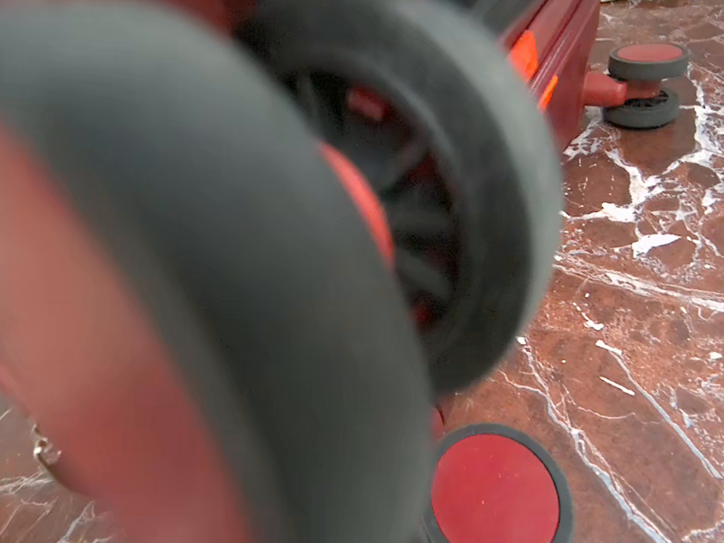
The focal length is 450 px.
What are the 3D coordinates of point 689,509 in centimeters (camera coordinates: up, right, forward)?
(-9.1, 13.5, 19.5)

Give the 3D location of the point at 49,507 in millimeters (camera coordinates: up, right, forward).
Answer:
(-126, -180, 280)

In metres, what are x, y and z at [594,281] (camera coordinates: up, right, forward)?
(-0.005, 0.142, 0.277)

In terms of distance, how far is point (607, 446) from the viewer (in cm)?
21.8

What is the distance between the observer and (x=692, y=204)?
294 mm

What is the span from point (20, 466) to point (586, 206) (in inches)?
16.09

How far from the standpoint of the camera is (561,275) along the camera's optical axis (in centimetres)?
28.6

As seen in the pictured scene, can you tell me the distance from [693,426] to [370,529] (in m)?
0.223

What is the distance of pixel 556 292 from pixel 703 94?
0.788 ft

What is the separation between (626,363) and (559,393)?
39 mm

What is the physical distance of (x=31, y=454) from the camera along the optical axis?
30.9 centimetres

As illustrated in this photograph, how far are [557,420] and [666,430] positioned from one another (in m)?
0.047

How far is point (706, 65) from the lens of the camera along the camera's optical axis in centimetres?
39.2

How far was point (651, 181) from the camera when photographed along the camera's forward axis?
0.319 meters

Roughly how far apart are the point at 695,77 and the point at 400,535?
47.8cm

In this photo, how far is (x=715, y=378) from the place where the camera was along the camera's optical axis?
22.3 centimetres

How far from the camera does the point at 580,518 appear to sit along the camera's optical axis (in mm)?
203

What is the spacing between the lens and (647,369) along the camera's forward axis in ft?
0.773
